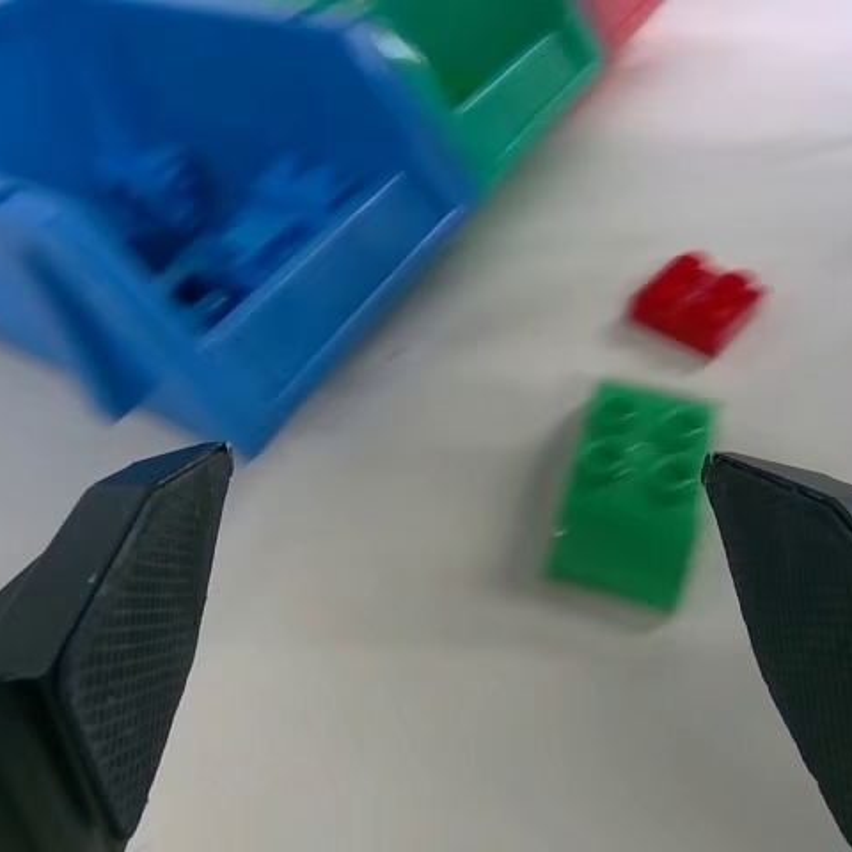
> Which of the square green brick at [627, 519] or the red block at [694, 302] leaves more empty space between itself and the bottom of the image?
the red block
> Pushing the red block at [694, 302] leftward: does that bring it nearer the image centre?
yes
